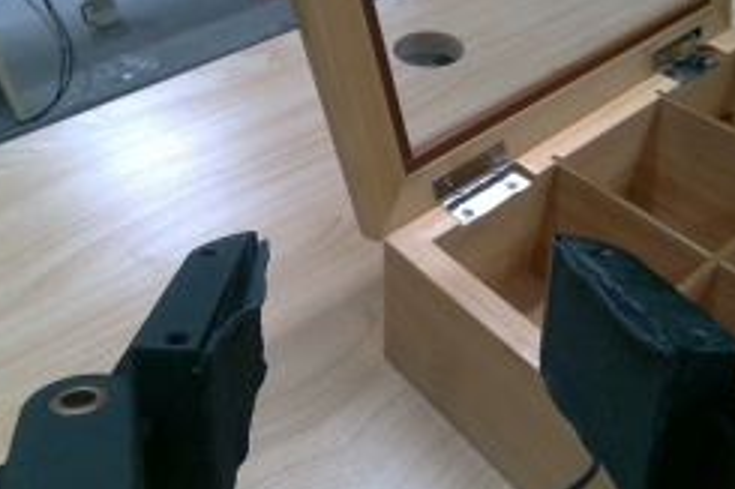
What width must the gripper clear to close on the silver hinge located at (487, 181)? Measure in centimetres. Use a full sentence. Width-wise, the silver hinge located at (487, 181) comes in at 1.8 centimetres.
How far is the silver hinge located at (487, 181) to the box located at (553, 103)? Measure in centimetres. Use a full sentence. The direct distance between the silver hinge located at (487, 181) and the box located at (553, 103) works out to 4.7 centimetres.
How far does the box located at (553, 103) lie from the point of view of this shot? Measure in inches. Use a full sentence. The camera is separated from the box located at (553, 103) by 10.4 inches.
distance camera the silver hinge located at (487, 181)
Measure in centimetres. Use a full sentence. The silver hinge located at (487, 181) appears at a camera distance of 25.0 centimetres.
